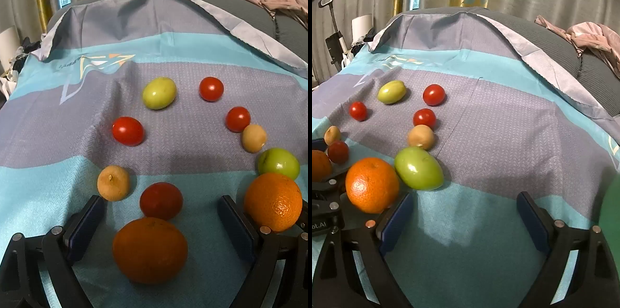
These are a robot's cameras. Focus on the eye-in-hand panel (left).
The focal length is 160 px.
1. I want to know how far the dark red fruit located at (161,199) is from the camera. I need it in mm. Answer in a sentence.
Measured from the camera, the dark red fruit located at (161,199) is 96 millimeters away.
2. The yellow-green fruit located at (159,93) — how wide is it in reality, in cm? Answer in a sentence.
The estimated width of the yellow-green fruit located at (159,93) is 4.0 centimeters.
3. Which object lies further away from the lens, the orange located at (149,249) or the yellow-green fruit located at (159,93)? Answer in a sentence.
As for the orange located at (149,249) and the yellow-green fruit located at (159,93), the farther away is the yellow-green fruit.
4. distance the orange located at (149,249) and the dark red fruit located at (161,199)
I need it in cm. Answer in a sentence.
The segment joining the orange located at (149,249) and the dark red fruit located at (161,199) has a length of 3.5 centimeters.
